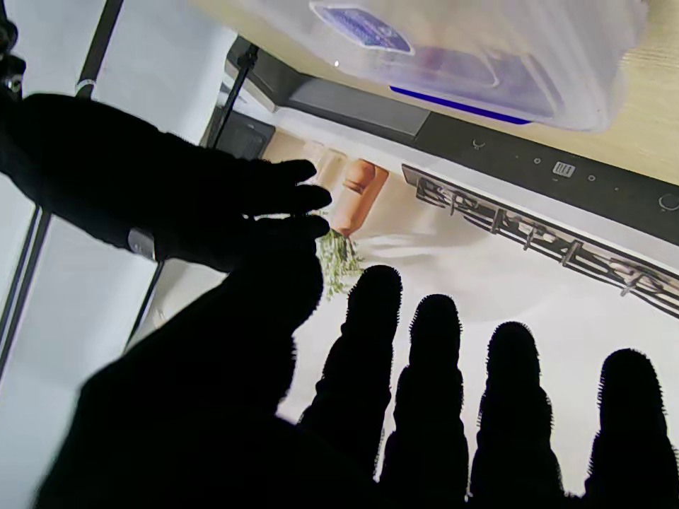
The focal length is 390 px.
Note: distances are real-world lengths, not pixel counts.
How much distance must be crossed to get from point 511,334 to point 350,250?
58.2cm

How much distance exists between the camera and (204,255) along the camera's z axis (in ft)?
0.864

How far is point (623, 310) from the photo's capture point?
0.424 meters

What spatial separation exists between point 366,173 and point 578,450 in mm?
533

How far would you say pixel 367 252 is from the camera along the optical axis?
2.212 ft

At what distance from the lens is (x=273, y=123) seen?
890 millimetres

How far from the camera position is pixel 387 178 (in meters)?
0.684

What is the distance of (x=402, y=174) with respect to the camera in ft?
2.114

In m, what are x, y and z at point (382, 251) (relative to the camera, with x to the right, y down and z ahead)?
(0.077, -0.006, 0.654)

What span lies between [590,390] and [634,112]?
0.326 metres

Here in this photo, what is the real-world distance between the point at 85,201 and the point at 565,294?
0.498 m

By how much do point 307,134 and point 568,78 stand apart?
73.3cm

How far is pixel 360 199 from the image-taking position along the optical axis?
0.707 m

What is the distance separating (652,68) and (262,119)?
32.46 inches

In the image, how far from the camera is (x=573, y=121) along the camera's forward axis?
0.145m

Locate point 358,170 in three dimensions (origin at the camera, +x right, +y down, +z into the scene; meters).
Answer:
(0.039, -0.158, 0.725)

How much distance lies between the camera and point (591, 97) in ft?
0.416

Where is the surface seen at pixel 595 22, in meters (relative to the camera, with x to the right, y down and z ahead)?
(0.075, -0.068, 0.104)
